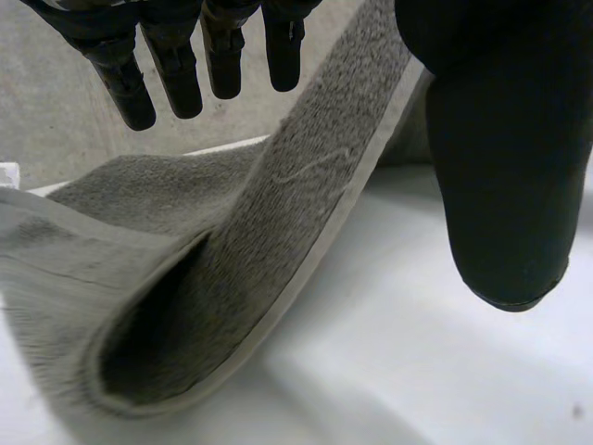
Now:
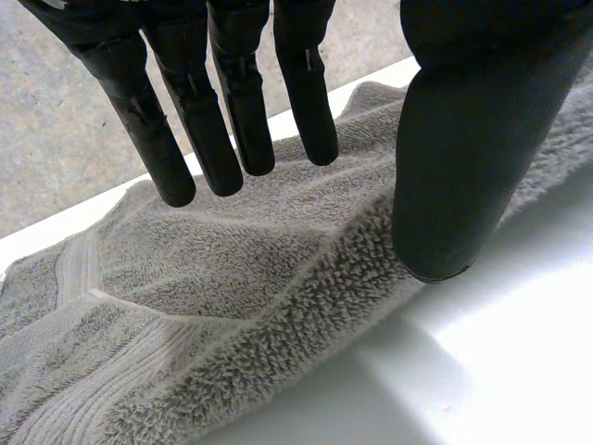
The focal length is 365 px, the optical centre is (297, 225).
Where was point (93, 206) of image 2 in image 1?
out of view
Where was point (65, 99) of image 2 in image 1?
out of view
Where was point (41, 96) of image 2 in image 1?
out of view
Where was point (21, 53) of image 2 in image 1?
out of view
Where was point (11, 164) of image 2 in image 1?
out of view
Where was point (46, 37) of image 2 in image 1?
out of view
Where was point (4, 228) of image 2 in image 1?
out of view
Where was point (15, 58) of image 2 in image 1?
out of view
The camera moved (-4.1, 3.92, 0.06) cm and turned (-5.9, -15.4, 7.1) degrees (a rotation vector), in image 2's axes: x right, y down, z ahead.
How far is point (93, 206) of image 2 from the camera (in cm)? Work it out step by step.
Match in image 1: out of view, so can't triangulate
Depth: about 58.9 cm
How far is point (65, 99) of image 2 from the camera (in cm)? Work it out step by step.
Match in image 1: out of view, so can't triangulate
Depth: about 56.9 cm
